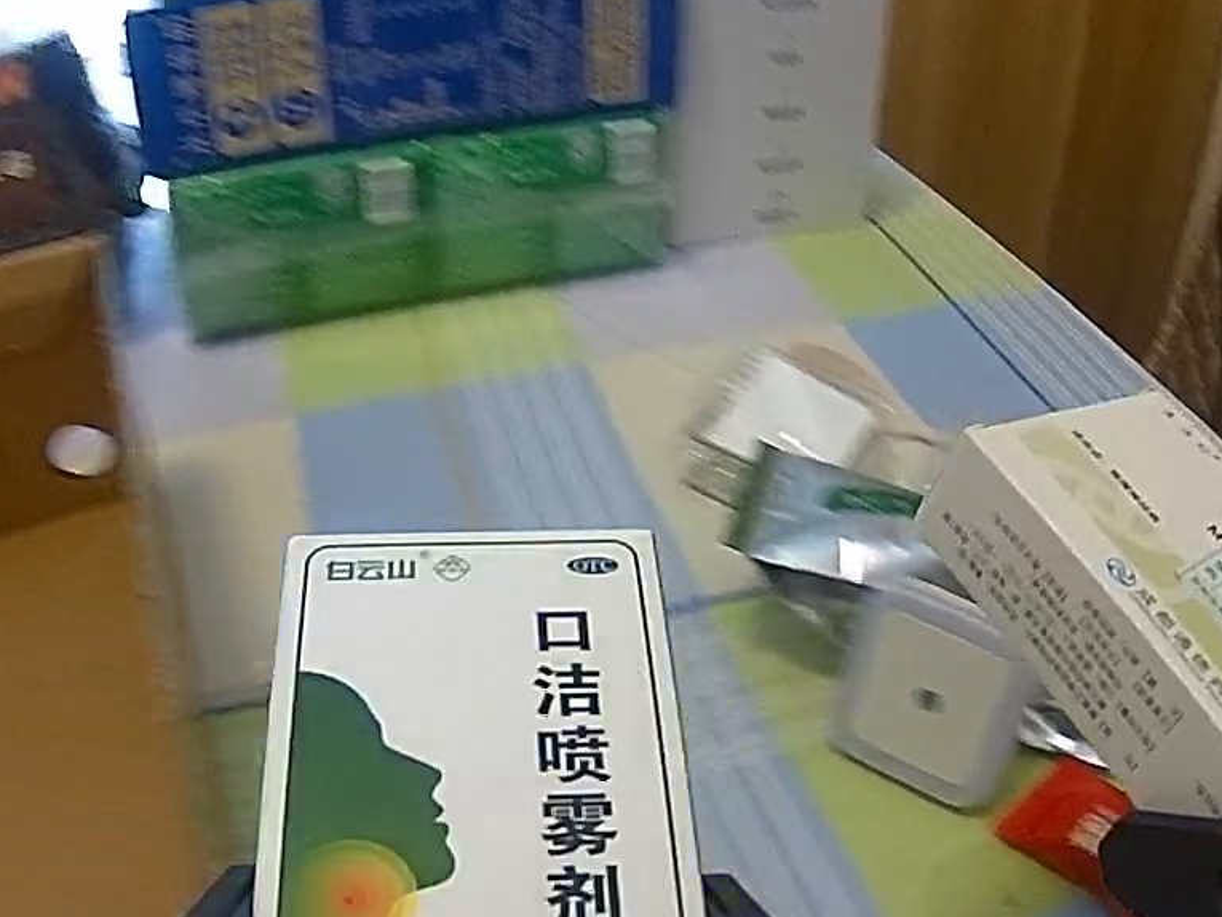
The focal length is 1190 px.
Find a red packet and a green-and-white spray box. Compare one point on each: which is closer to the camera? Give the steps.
Red packet: at (1069, 826), depth ≈ 35.0 cm
Green-and-white spray box: at (486, 849), depth ≈ 13.3 cm
Compare the depths: 13.3 < 35.0
Closer to the camera: green-and-white spray box
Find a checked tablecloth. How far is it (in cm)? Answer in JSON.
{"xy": [446, 419], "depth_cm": 55.1}
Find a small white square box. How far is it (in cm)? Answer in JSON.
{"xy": [927, 706], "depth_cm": 37.3}
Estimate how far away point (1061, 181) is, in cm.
93.5
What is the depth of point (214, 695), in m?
0.433
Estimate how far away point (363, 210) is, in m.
0.575
